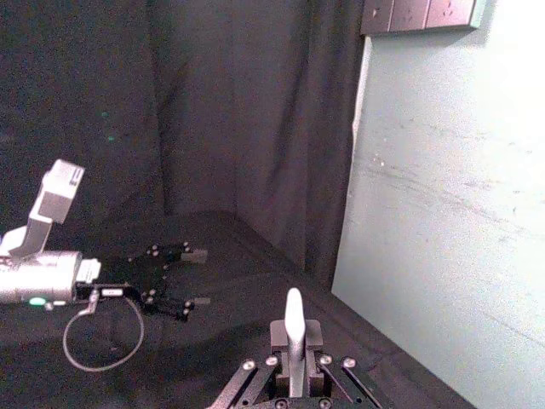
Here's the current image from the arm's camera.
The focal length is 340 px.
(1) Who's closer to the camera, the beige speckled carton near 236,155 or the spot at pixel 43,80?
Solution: No beige speckled carton visible.
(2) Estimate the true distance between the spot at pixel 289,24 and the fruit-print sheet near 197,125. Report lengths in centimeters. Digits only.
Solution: No fruit-print sheet visible.
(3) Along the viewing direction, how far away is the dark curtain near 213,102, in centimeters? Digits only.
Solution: 81.0
